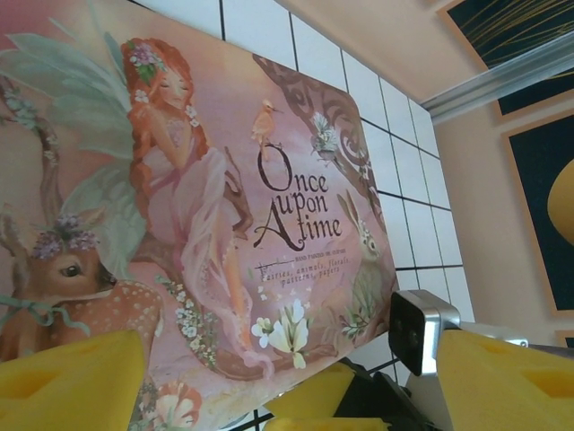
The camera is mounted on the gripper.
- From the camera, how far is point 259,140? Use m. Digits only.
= 0.189
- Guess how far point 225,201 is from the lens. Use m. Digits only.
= 0.163
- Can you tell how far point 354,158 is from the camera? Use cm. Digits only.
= 25.4
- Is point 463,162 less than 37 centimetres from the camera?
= no
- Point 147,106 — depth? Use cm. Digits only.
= 14.3
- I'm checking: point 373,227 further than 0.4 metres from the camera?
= no
